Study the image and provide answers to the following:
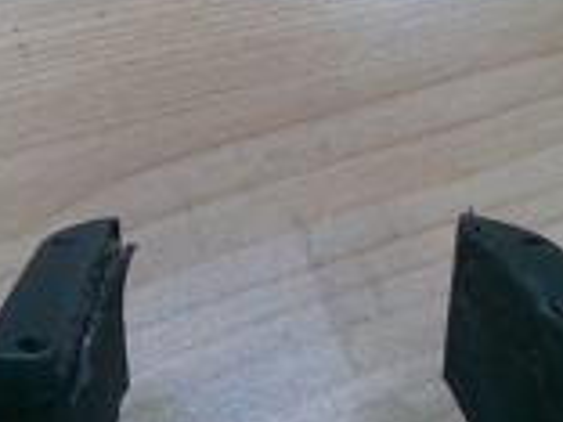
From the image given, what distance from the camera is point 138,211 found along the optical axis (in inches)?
5.80

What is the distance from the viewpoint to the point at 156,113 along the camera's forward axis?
0.159 meters

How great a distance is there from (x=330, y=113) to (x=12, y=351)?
0.105 m

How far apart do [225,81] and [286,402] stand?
0.069 m

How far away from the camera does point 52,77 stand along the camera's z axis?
0.162 metres

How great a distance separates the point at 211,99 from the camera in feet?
0.532

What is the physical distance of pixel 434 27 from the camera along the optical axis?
177 mm

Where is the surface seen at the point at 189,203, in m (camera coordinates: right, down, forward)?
(-0.018, -0.001, 0.149)

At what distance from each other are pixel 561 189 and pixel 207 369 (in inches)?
3.05

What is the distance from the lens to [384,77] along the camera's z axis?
0.552 ft

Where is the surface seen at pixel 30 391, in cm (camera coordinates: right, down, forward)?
(-2.3, 1.6, 6.9)

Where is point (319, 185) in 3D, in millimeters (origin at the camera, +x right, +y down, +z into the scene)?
(7, -5, 154)

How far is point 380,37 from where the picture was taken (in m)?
0.174

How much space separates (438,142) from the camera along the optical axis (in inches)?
6.33

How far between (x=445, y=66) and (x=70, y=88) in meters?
0.079

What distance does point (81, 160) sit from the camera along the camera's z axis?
0.152m

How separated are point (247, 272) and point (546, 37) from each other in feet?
0.286
